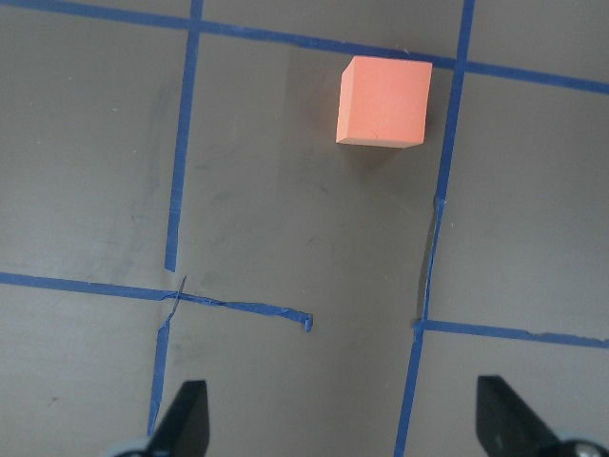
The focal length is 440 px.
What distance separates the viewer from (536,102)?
403 millimetres

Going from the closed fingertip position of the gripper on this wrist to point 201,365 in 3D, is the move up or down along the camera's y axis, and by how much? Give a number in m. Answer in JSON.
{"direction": "down", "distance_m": 0.069}

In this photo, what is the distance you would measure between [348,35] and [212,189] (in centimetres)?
18.1

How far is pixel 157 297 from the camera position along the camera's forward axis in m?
0.405

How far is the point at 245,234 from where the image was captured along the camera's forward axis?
0.403 meters

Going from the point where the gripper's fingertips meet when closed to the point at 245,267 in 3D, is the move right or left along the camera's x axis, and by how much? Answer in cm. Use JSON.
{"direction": "left", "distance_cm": 6.7}

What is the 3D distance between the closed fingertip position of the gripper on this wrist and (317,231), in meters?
0.252

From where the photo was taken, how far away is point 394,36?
15.36 inches

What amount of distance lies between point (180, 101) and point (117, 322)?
20.8 cm

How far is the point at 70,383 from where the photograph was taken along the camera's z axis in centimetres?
41.0

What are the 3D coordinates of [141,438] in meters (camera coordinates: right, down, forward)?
(-0.157, 0.199, 0.420)

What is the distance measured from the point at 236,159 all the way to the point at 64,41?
17.5cm

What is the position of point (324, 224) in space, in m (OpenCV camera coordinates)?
(0.018, -0.005, 0.406)

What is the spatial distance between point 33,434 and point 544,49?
59.2 centimetres

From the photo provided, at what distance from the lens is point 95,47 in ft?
1.237

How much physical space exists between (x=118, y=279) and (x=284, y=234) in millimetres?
157

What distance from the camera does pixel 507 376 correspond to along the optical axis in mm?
432

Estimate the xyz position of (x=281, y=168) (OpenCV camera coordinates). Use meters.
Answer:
(-0.022, -0.056, 0.398)

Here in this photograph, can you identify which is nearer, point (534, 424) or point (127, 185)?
point (534, 424)

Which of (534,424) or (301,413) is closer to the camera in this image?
(534,424)

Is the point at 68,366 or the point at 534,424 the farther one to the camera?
the point at 68,366

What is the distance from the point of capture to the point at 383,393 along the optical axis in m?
0.428

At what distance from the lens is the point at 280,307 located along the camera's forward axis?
412 mm

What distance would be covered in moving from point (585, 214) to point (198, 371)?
0.395m

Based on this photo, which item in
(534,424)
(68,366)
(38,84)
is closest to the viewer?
(534,424)

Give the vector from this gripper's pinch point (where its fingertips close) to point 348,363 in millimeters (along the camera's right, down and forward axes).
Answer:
(29, 69, 262)

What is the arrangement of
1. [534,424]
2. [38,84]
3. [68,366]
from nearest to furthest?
[534,424], [38,84], [68,366]
